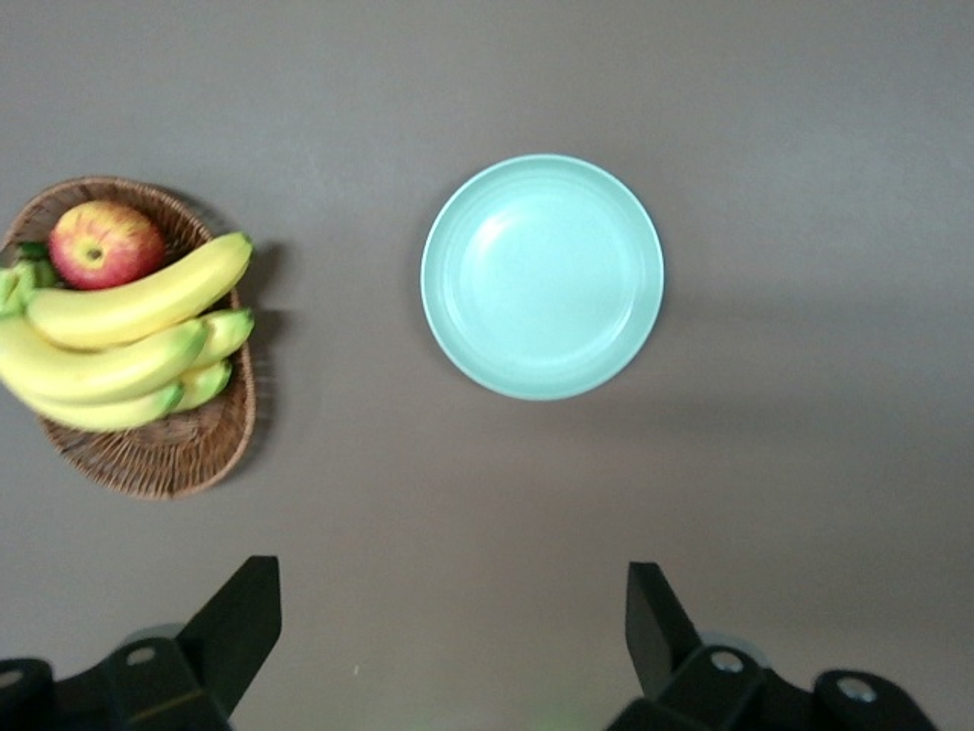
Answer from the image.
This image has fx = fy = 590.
The estimated depth of the pale mint-green plate at [542, 274] from the camera is 50.5 cm.
The real width of the pale mint-green plate at [542, 274] is roughly 20.0 cm.
Measured from the camera, the brown wicker basket at [143, 440] is 54.9 cm away.
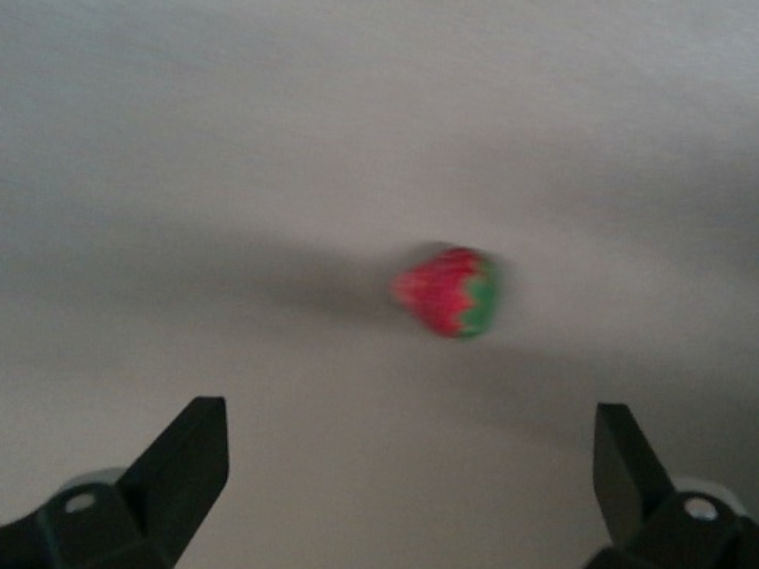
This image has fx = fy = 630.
The estimated depth of the strawberry at [448, 292] from the camera is 21.5 cm.
The real width of the strawberry at [448, 292] is roughly 3.3 cm.
